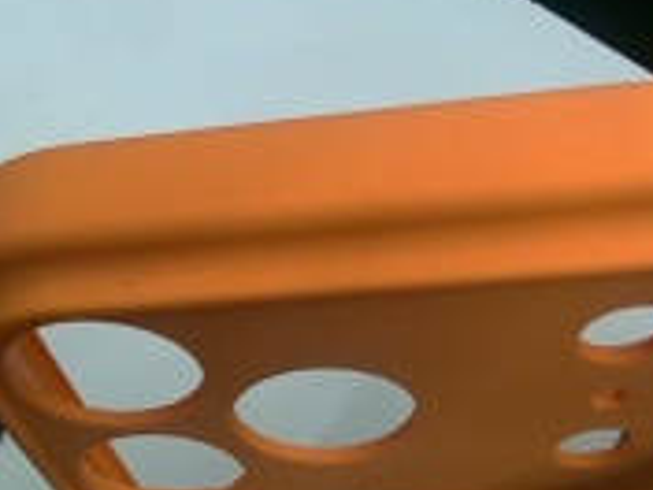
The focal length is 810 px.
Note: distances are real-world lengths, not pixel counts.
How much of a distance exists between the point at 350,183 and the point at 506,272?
0.013m

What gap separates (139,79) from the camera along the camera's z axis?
1.055 feet

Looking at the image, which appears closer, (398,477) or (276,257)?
(276,257)

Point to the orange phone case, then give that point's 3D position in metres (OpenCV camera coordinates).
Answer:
(384, 306), at (0.004, 0.005, 0.064)

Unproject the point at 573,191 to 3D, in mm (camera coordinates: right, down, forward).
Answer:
(18, -4, 60)

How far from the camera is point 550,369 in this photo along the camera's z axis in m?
0.071

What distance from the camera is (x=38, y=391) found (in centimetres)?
7.6

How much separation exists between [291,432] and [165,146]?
0.195 metres

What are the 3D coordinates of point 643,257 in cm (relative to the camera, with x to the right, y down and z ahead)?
(2.3, 0.1, 6.1)

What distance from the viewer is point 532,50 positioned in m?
0.434

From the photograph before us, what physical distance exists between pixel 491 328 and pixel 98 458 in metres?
0.048

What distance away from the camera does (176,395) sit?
24.4cm

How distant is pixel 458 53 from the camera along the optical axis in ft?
1.342

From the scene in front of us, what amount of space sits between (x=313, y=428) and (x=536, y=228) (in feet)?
0.664

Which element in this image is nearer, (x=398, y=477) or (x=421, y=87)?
(x=398, y=477)

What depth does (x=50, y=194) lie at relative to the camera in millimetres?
65

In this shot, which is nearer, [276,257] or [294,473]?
[276,257]

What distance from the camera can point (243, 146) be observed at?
0.066 metres
